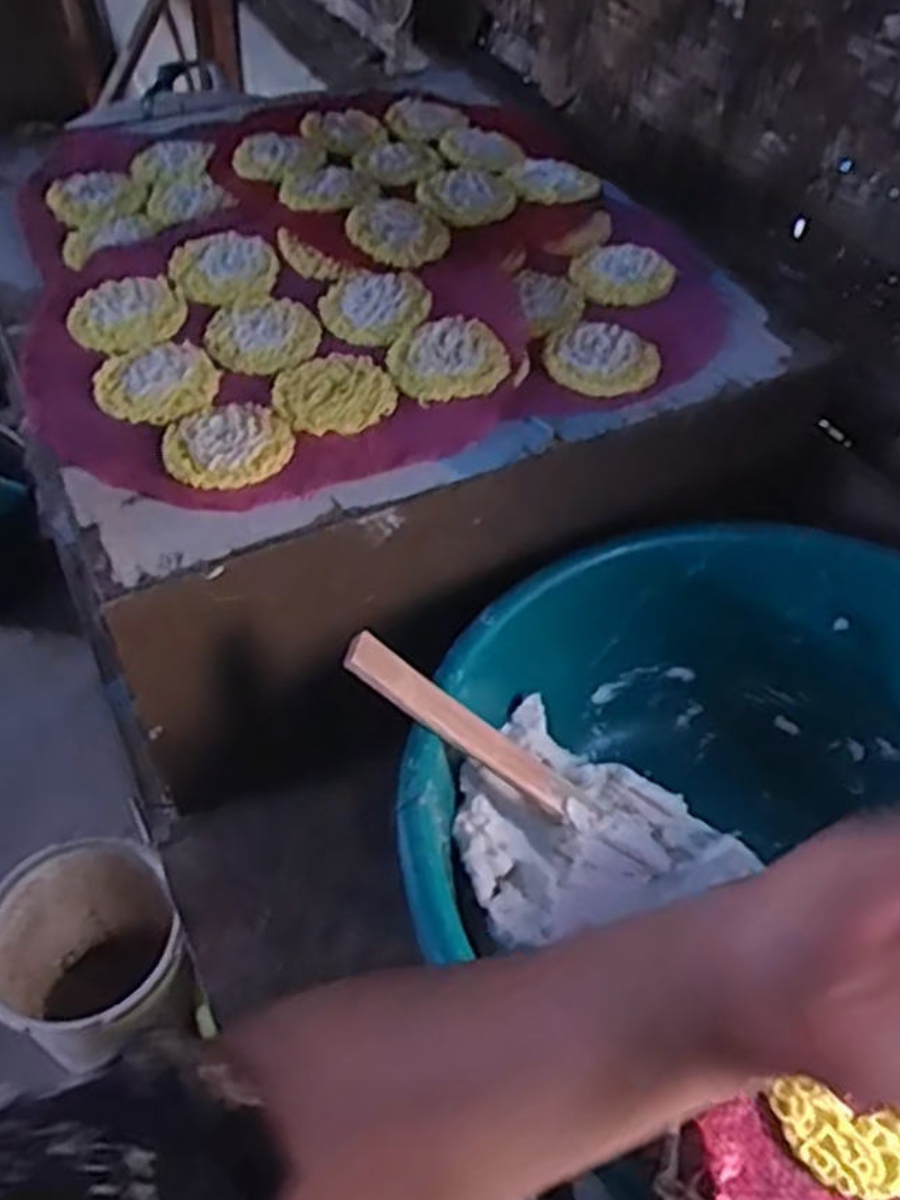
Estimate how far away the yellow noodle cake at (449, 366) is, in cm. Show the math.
Endpoints: (385, 360), (510, 360)
True size ≈ 8.4 cm
Size in pixels = 510 - 385 = 125 px
Focal length ≈ 970 px
Distance = focal length × true size / size in pixels = 970 × 8.4 / 125 = 65.2 cm
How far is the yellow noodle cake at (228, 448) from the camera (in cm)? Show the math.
Endpoints: (162, 461), (295, 437)
True size ≈ 8.4 cm
Size in pixels = √((295 - 162)² + (461 - 437)²) = 135 px
Distance = focal length × true size / size in pixels = 970 × 8.4 / 135 = 60.4 cm
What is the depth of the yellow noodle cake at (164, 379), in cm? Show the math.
Endpoints: (95, 403), (218, 371)
True size ≈ 8.4 cm
Size in pixels = √((218 - 95)² + (403 - 371)²) = 127 px
Distance = focal length × true size / size in pixels = 970 × 8.4 / 127 = 64.2 cm
